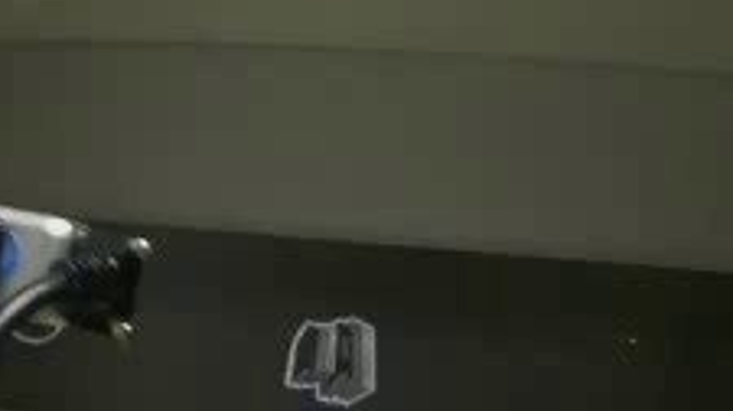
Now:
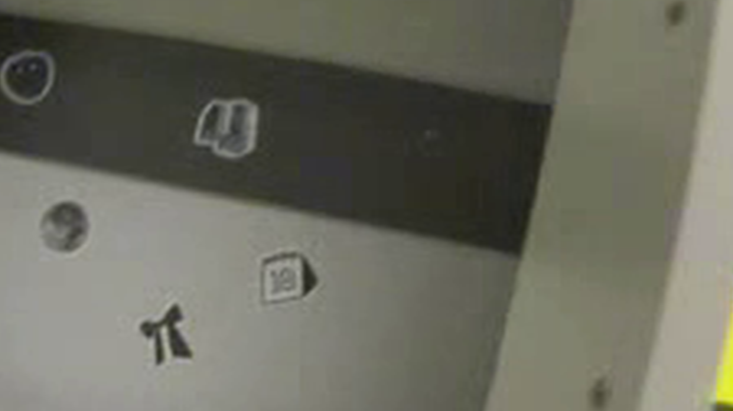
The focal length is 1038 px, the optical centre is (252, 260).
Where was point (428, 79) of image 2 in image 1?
[623, 261]
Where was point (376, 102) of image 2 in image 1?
[554, 302]
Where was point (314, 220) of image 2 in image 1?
out of view
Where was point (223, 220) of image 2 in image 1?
out of view
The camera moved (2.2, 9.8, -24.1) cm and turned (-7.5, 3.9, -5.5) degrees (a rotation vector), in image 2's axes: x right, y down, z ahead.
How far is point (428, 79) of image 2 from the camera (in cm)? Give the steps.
Same point in image 1: (623, 261)
Lens distortion: too large to triangulate
Depth by eye ≈ 71.7 cm
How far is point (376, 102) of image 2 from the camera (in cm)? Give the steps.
Same point in image 1: (554, 302)
Lens distortion: too large to triangulate
Depth by eye ≈ 72.4 cm
